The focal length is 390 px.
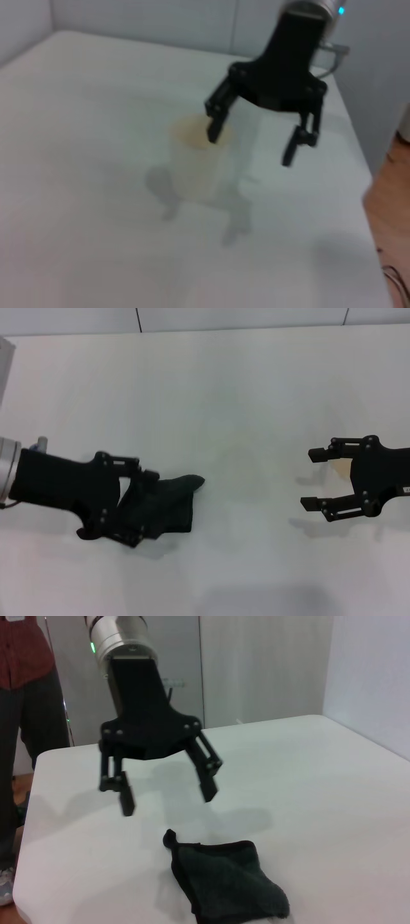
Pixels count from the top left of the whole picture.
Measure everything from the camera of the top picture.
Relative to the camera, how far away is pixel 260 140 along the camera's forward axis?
0.566 metres

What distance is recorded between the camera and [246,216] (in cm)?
42.9

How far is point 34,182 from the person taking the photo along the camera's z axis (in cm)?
43.3

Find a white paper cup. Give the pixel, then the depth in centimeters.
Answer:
(191,170), 40.4 centimeters

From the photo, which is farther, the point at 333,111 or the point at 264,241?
the point at 333,111

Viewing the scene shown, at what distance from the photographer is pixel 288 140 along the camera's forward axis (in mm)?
573

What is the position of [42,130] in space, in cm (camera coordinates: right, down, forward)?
(-20.9, -3.3, 51.9)

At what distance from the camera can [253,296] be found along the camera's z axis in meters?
0.346

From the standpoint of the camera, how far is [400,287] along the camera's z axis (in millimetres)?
1089

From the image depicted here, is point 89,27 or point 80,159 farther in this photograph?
point 89,27

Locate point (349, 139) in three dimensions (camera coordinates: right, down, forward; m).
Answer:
(0.227, -0.026, 0.600)

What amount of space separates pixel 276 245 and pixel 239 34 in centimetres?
53.6

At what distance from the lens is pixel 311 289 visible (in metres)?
0.359

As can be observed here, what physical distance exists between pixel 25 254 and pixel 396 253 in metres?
1.149

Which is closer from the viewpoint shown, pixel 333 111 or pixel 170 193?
pixel 170 193

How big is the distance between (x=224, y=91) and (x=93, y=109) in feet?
0.962

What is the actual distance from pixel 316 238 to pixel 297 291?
0.076m

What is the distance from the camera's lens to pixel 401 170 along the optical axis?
1.578 metres
